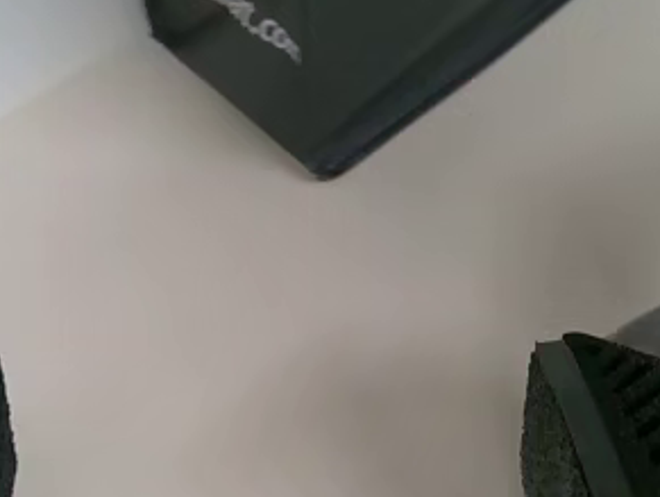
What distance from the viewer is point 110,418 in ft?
1.136

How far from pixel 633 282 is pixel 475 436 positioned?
0.099 meters

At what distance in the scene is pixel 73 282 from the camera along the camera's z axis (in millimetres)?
378

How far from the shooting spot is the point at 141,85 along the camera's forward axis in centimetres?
43.4

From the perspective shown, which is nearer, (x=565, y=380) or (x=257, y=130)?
(x=565, y=380)

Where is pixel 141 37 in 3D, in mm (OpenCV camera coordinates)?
(-95, -106, 451)

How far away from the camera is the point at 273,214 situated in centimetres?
39.5

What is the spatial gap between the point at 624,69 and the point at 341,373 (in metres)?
0.213

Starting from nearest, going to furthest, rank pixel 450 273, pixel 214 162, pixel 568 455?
pixel 568 455 → pixel 450 273 → pixel 214 162

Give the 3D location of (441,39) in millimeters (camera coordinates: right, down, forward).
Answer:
(50, -93, 399)

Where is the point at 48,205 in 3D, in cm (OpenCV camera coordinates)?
(-12.6, -1.9, 39.8)

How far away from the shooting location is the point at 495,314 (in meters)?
0.368

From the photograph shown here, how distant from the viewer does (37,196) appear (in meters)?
0.401

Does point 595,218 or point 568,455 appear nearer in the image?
point 568,455

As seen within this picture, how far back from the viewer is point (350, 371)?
14.00 inches

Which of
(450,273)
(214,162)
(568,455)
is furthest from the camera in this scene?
(214,162)

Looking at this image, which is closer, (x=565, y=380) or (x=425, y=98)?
(x=565, y=380)

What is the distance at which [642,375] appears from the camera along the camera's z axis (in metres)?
0.109

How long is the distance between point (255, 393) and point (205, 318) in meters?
0.040

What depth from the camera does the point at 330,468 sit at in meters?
0.335

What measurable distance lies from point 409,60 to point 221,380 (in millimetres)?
161

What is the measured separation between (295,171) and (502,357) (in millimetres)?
126

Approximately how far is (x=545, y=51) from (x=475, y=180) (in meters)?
0.088
